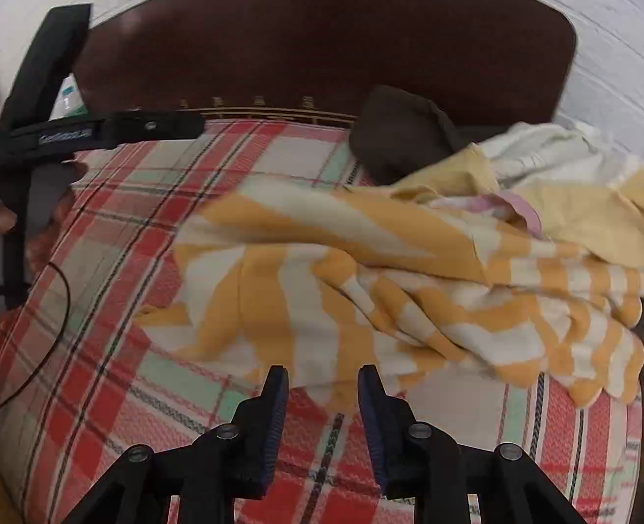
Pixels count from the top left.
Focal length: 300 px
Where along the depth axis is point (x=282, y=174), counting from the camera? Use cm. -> ~37.4 centimeters
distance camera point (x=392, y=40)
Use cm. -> ~34.3 centimeters
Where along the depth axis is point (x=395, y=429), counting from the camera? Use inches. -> ~3.0 inches
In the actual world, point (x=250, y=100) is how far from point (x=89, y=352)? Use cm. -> ~48.1 centimeters
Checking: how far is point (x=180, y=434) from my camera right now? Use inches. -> ~7.9 inches
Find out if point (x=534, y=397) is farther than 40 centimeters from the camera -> No
